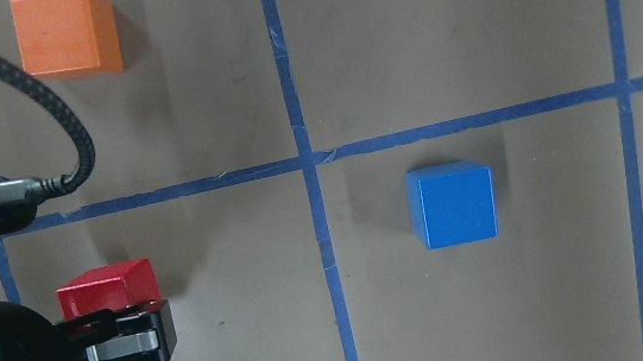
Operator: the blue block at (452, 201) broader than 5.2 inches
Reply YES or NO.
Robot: NO
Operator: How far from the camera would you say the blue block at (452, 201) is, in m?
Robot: Close to 0.367 meters.
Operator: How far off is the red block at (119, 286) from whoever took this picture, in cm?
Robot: 36.1 centimeters, roughly.
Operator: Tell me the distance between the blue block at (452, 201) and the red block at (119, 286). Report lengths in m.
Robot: Around 0.226 meters, point to point.
